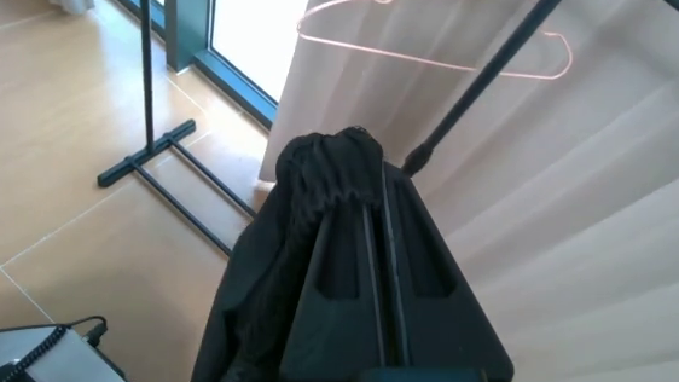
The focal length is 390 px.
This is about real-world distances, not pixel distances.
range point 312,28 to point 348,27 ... 9 centimetres
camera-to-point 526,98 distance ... 74 centimetres
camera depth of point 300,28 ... 93 centimetres
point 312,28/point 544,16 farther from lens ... point 312,28
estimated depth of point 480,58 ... 75 centimetres
